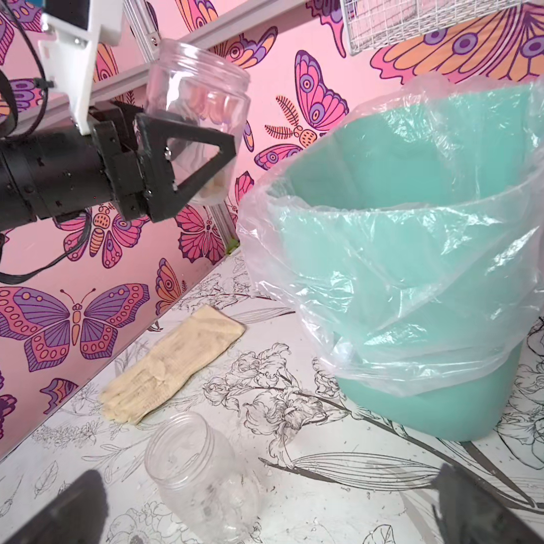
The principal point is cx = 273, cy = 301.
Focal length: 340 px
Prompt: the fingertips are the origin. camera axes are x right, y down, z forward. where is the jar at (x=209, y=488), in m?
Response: (-0.054, 0.108, 0.203)

